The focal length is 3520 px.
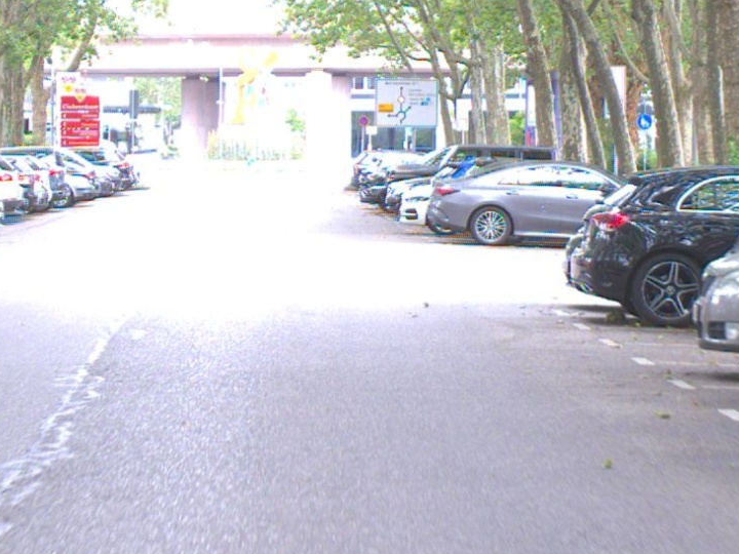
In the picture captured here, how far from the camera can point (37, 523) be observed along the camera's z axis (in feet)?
45.9

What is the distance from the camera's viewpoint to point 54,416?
19.9 meters

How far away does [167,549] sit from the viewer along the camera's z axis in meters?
13.1

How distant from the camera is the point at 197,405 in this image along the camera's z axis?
2082 centimetres

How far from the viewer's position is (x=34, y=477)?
15979 millimetres
